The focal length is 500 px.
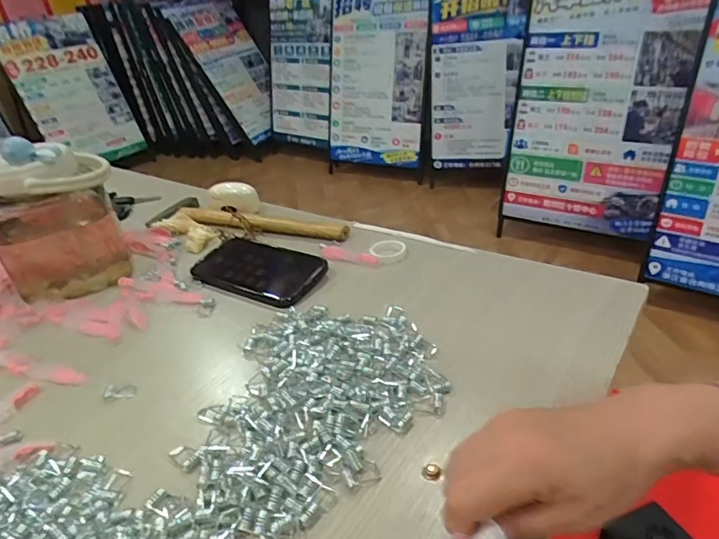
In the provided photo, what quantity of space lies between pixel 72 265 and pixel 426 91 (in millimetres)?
2221

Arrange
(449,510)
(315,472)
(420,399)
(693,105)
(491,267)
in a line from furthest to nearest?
1. (693,105)
2. (491,267)
3. (420,399)
4. (315,472)
5. (449,510)

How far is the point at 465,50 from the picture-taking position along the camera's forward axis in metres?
2.324

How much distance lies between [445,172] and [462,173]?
0.319 ft

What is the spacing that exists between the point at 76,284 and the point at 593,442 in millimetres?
538

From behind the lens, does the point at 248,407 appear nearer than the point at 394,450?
No

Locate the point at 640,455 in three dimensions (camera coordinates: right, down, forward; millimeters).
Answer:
(142, 94, 244)

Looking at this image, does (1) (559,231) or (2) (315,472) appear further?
(1) (559,231)

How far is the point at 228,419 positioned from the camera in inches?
14.37

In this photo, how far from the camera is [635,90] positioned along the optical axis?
1789mm

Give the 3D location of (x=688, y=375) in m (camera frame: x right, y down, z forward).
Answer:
(1.023, 0.328, 1.496)

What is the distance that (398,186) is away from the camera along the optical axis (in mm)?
2836

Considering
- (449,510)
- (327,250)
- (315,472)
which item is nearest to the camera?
(449,510)

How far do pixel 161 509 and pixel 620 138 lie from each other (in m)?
1.965

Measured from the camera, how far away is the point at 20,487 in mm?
335

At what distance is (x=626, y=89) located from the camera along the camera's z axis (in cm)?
179.7

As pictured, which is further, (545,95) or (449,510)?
(545,95)

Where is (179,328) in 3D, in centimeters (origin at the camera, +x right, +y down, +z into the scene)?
(-17.0, 5.6, 48.4)

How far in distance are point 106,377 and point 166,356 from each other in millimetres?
49

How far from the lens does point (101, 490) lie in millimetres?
329

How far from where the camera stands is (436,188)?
9.053 ft

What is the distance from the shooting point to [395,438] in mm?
335

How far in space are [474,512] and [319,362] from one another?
0.620ft
